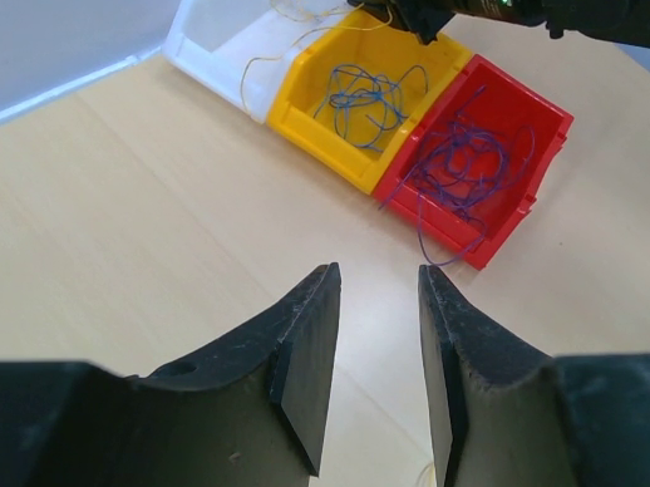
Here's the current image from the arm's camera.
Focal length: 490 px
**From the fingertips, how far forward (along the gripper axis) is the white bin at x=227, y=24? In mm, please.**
391 millimeters or so.

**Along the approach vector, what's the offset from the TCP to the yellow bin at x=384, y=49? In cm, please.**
39 centimeters from the fingertips.

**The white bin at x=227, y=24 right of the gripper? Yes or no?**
No.

